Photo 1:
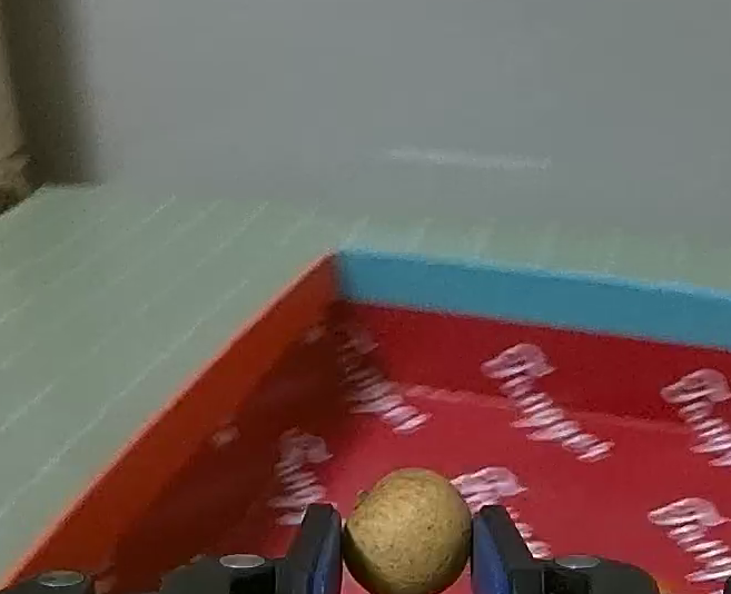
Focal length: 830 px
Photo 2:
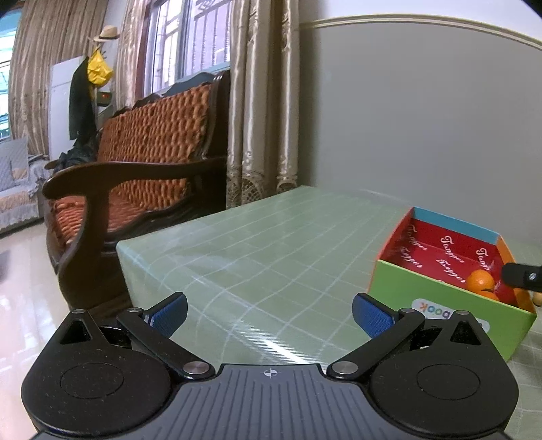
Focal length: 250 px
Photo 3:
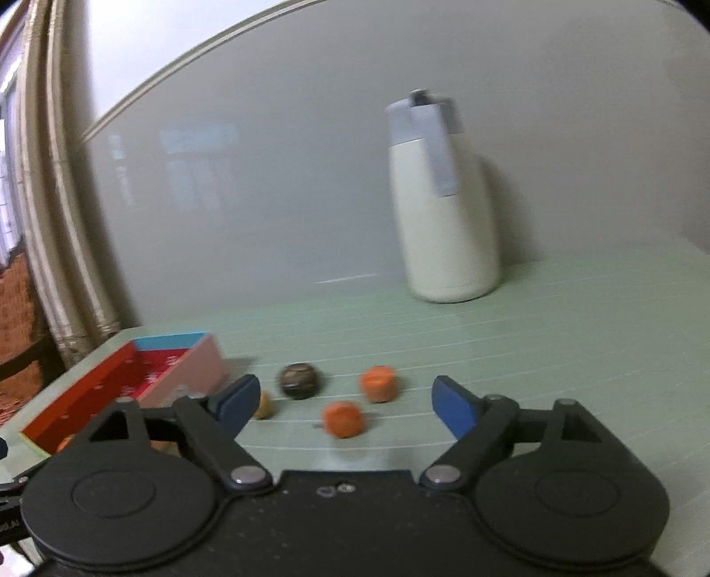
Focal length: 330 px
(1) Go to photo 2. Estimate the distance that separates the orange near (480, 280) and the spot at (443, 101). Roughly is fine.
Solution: 496 mm
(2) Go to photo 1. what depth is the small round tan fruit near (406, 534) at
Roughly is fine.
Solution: 133 mm
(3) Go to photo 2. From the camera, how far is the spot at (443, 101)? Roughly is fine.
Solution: 456 mm
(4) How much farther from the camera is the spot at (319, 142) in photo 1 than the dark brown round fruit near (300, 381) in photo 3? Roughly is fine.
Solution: 295 mm
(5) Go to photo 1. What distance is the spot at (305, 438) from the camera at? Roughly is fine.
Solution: 302 mm
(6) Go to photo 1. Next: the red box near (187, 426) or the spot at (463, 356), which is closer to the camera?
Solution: the red box near (187, 426)
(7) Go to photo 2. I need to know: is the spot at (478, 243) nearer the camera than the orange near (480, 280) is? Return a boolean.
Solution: false
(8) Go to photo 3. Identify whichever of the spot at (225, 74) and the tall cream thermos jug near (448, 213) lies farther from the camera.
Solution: the spot at (225, 74)
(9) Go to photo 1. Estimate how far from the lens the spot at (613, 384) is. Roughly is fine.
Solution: 301 mm
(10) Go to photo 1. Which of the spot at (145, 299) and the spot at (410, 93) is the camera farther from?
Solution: the spot at (410, 93)
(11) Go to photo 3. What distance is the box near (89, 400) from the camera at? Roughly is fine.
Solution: 319 mm
